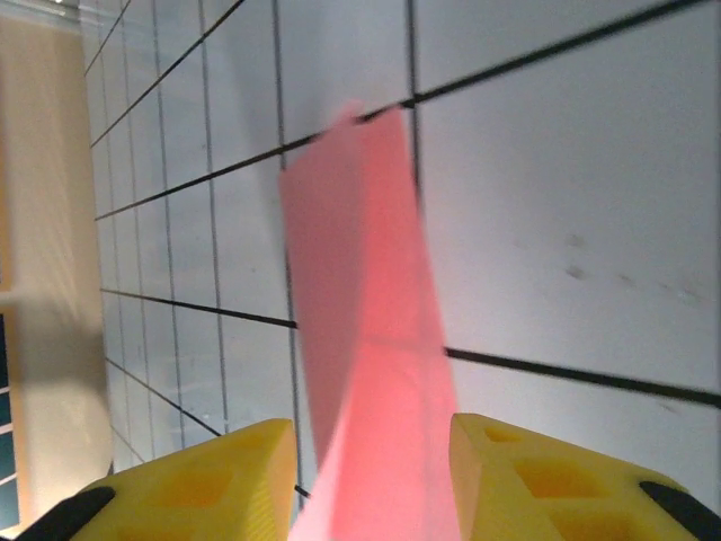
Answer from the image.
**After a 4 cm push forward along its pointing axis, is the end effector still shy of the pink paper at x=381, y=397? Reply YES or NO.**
YES

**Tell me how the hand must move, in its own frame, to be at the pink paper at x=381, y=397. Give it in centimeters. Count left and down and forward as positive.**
[-0.7, 6.9, 9.1]

